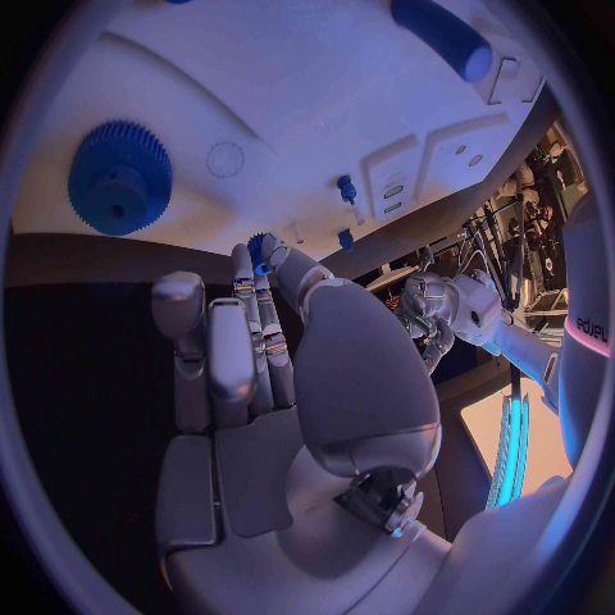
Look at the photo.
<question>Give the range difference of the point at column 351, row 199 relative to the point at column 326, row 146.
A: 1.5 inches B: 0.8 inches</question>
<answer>A: 1.5 inches</answer>
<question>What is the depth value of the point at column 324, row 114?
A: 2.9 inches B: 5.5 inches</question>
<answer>A: 2.9 inches</answer>
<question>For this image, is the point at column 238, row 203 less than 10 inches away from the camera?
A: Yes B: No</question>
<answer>A: Yes</answer>
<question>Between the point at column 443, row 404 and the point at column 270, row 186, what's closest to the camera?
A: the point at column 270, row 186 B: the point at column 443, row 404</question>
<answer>A: the point at column 270, row 186</answer>
